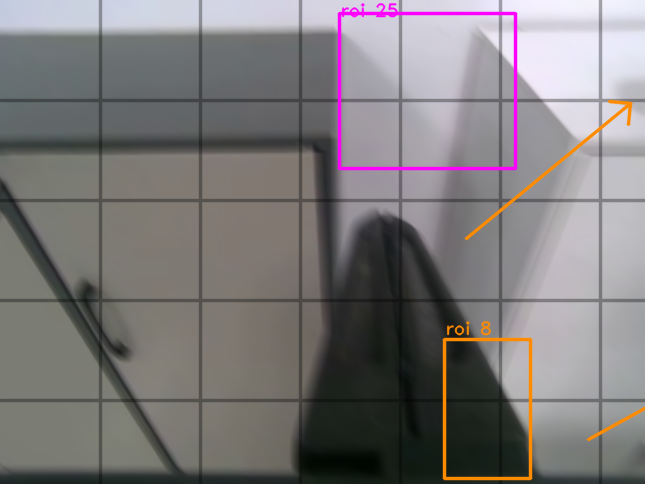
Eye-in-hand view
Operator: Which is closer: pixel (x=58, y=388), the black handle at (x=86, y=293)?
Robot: The black handle at (x=86, y=293) is nearer the lens.
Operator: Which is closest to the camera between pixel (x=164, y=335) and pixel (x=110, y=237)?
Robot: Pixel (x=110, y=237) sits closer.
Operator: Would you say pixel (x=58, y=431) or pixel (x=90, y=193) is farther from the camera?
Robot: Pixel (x=58, y=431) is further away.
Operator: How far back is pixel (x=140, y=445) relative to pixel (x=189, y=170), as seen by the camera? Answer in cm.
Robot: by 30.1 centimeters
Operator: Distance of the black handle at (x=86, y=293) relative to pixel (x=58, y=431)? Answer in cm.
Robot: Straight line: 31.3 centimeters.
